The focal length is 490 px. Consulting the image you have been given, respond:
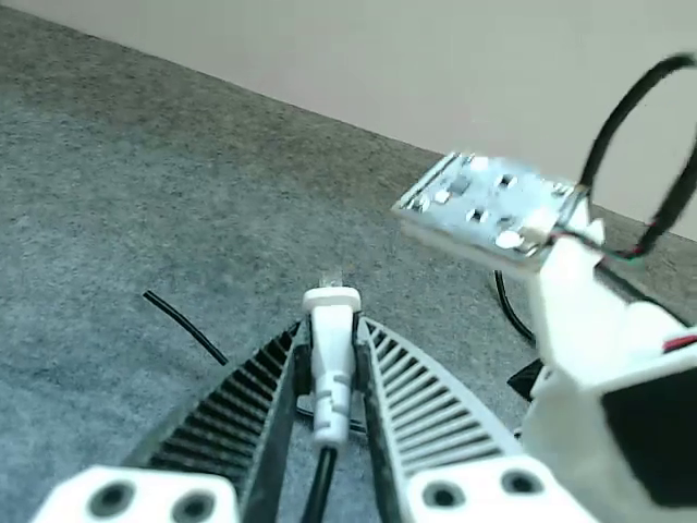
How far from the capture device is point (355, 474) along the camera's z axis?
0.735ft

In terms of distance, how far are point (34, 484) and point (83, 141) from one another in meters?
0.24

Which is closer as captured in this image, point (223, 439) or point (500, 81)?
point (223, 439)

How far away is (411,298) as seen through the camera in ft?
1.04

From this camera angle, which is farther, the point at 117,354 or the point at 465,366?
the point at 465,366

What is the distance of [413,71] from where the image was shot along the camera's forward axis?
410mm

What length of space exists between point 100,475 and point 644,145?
0.46 m

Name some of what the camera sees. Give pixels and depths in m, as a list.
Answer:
- two-prong plug [329,366]: 0.121 m

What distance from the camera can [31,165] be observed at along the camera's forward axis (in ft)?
1.03

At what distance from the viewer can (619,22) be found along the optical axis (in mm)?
362

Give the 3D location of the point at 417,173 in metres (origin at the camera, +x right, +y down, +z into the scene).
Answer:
(0.060, -0.076, 0.431)

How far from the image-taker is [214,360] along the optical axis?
0.25m

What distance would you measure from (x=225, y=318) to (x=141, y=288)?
4.8 cm

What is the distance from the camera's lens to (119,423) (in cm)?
21.2

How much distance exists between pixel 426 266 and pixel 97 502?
289mm

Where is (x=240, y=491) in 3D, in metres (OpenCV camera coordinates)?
(-0.017, 0.036, 0.077)

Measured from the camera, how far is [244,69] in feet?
1.43

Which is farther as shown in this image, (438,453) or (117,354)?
(117,354)
